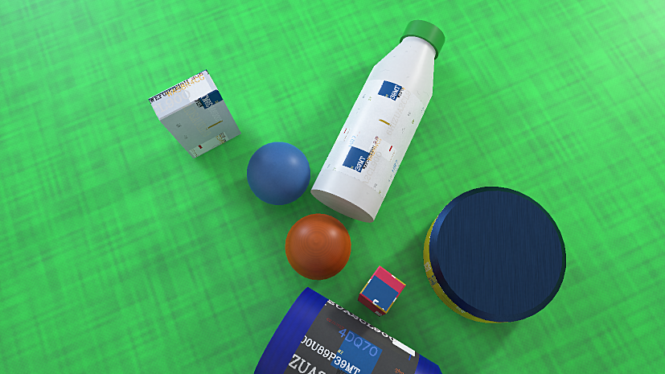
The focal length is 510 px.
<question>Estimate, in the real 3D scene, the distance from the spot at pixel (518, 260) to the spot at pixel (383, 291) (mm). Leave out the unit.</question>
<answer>92</answer>
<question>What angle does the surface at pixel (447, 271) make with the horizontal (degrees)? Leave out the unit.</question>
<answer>0</answer>
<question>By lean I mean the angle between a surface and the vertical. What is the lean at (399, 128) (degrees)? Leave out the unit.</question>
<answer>54</answer>
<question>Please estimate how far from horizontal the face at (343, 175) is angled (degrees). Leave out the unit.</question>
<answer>12</answer>
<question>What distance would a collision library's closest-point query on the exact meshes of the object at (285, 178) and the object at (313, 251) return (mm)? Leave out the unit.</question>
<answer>14</answer>
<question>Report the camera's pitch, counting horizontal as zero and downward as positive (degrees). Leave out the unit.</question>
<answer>74</answer>
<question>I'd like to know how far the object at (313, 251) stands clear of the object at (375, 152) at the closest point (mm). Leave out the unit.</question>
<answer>9</answer>
